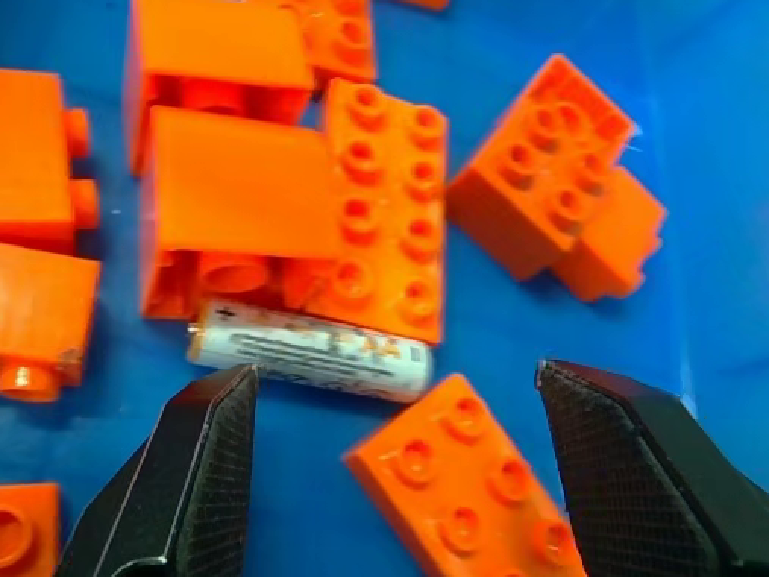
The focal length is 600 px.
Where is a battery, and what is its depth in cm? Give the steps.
Position in the image: (301, 349)
Endpoints: (190, 327), (429, 375)
Size in the image = sqrt((429 - 190)^2 + (375 - 327)^2) = 244 px
Physical size: about 5.0 cm
Depth = focal length * physical size / size in the image = 600 * 5.0 / 244 = 12.3 cm
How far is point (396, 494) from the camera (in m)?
0.114
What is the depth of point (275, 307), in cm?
12.1
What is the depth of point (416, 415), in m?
0.122
